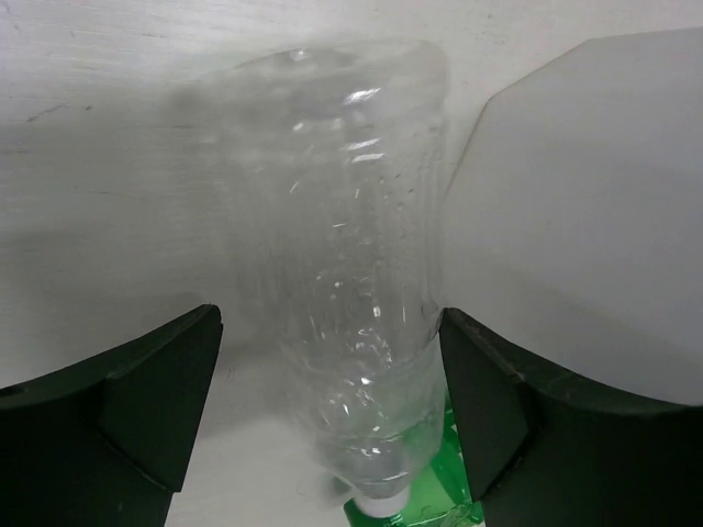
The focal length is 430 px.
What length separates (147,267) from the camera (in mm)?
147

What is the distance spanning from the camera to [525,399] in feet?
0.25

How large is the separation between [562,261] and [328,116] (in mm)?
91

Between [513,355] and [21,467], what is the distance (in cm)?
9.2

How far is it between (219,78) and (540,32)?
0.432 ft

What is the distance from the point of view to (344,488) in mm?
263

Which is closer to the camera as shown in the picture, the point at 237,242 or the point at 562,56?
the point at 237,242

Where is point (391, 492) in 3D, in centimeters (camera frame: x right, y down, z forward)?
(2.4, 11.3, 21.5)

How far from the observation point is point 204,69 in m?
0.13

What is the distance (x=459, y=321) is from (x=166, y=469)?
0.09 metres

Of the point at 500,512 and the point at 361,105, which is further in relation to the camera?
the point at 361,105

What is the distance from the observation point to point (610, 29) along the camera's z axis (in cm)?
18.9

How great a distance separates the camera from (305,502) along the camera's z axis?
0.25 m

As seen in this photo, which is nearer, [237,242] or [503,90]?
[237,242]

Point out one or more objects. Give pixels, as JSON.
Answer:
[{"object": "clear bottle", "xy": [352, 273]}]

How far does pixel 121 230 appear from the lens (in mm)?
138

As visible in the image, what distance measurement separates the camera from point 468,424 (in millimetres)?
113

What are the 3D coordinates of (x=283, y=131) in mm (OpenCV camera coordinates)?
(-20, -46, 146)
